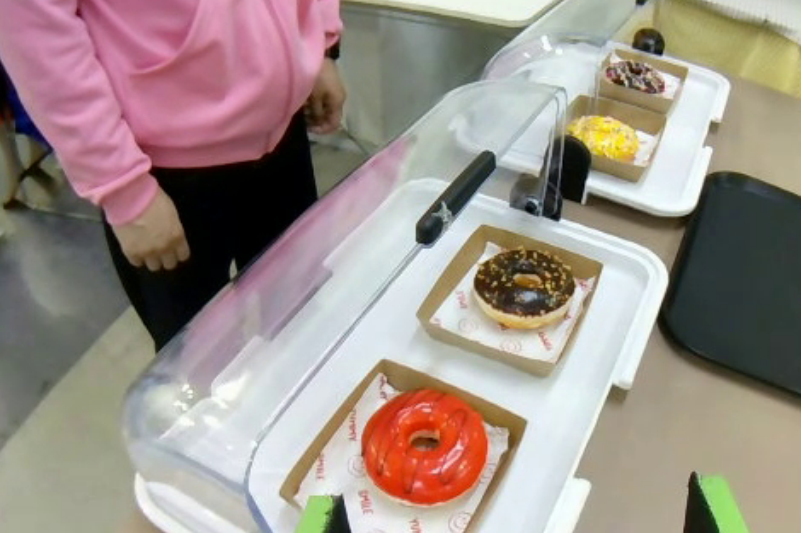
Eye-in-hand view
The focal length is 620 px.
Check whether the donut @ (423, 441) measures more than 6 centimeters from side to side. yes
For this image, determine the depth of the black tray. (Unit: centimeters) 61.6 centimeters
